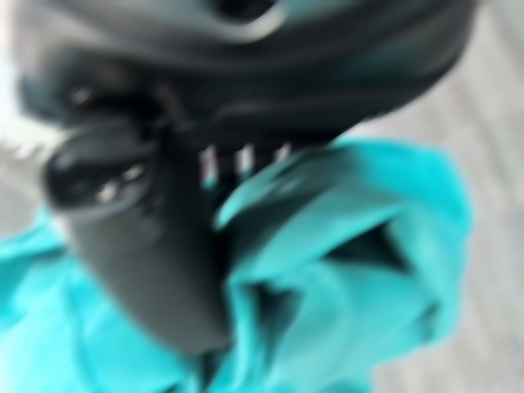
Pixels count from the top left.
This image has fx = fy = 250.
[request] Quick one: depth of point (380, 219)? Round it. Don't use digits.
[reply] seven centimetres
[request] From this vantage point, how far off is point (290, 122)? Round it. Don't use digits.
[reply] six centimetres
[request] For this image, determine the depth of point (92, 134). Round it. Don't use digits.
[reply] six centimetres
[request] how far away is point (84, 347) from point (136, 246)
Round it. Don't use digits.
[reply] five centimetres
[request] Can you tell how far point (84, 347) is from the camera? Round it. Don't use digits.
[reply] eight centimetres
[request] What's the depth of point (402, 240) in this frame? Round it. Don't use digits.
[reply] seven centimetres
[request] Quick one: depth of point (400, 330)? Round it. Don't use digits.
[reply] eight centimetres
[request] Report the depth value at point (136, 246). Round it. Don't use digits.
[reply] six centimetres
